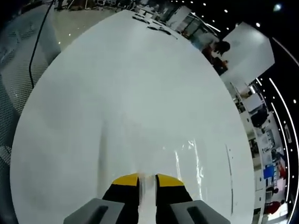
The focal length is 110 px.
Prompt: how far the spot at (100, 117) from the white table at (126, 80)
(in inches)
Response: ~4.3in.

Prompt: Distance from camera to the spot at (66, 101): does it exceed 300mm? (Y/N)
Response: N.

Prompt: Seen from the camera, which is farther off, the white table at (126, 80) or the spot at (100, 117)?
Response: The white table at (126, 80).

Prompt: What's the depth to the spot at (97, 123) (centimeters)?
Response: ~15.7cm.

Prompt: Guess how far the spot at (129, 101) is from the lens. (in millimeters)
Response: ~211mm.

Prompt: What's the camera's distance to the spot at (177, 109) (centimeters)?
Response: ~27.5cm.

